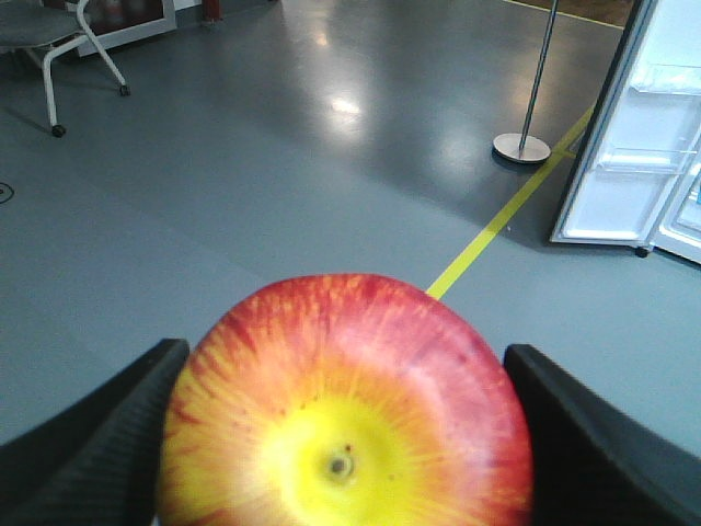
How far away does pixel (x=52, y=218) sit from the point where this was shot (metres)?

2.045 m

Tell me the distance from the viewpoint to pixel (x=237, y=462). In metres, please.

0.088 m

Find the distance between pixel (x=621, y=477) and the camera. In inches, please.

2.9 in

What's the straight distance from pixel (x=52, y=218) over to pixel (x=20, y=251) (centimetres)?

19.6 cm

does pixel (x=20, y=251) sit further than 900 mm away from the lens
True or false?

true

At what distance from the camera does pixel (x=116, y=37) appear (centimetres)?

320.2 cm

